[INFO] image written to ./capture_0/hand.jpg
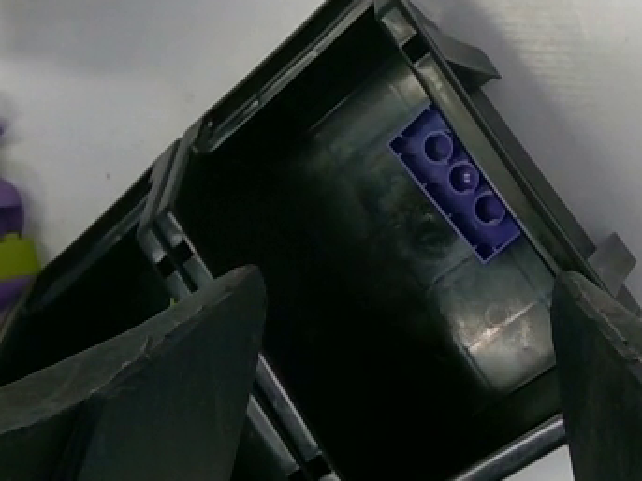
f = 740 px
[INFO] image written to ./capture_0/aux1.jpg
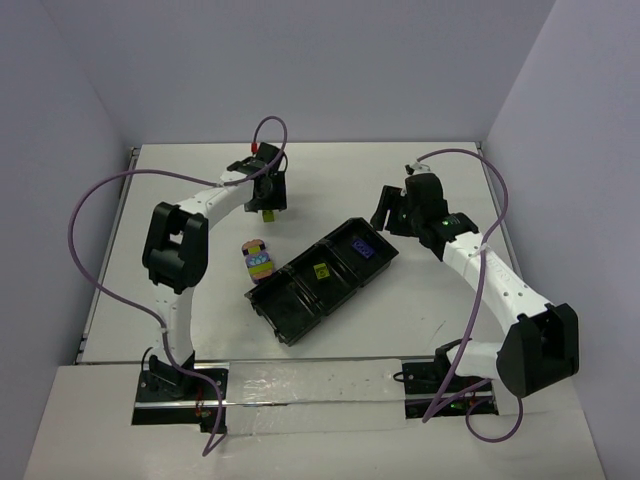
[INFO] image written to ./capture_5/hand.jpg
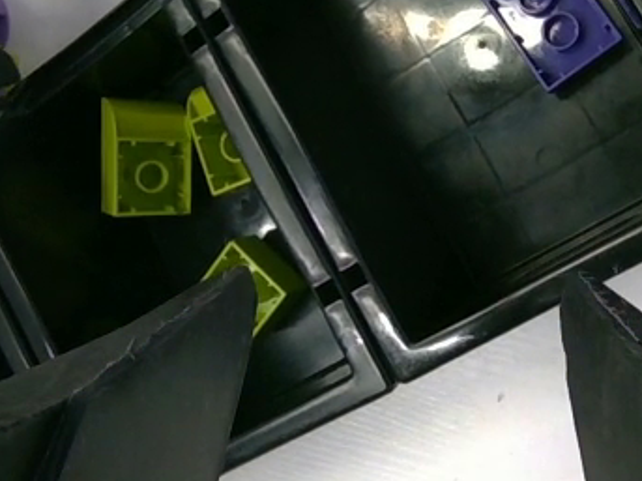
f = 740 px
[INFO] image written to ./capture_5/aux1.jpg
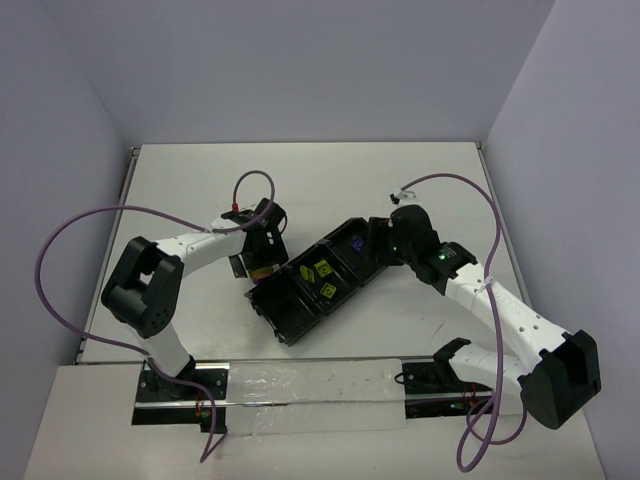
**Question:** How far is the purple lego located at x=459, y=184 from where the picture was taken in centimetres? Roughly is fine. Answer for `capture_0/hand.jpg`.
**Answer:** 29

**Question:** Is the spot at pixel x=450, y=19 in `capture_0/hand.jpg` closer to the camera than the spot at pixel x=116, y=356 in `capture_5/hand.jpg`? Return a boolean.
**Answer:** false

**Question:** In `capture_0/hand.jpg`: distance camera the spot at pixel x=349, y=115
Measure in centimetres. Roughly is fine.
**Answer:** 32

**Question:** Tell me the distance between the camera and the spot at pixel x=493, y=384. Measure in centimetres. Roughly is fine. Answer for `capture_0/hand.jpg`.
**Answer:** 30

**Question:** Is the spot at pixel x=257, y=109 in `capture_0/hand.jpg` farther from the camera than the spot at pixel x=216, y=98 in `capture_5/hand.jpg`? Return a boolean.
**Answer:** true

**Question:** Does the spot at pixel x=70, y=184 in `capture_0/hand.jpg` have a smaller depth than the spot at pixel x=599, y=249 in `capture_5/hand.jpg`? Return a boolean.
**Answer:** false

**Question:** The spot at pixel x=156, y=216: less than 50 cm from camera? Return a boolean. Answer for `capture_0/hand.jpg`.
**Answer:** true

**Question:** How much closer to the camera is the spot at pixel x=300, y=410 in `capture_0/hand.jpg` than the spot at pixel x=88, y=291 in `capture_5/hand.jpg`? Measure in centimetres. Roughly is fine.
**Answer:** 4

